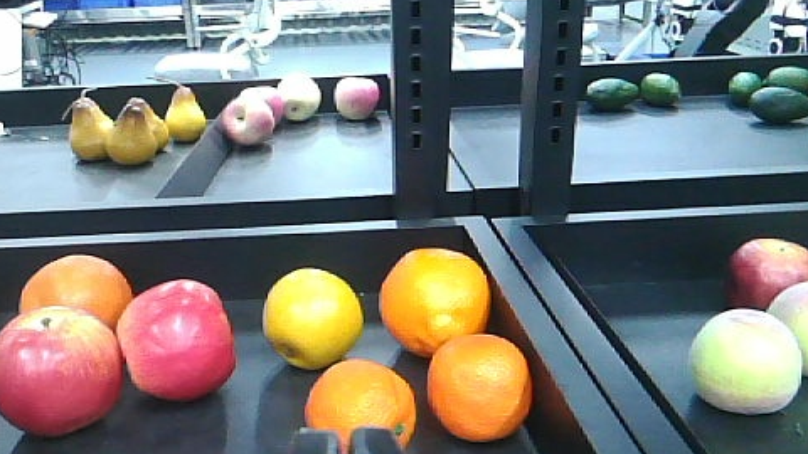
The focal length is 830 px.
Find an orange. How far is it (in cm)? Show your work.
Pixel: (359, 404)
Edges: (305, 406), (416, 406)
Span in pixels = 416 - 305 = 111 px
True span ≈ 7.4 cm
Distance = focal length · true span / span in pixels = 830 · 7.4 / 111 = 55.3 cm
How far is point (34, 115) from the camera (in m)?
1.529
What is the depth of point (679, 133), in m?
1.351
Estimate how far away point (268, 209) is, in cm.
90.6
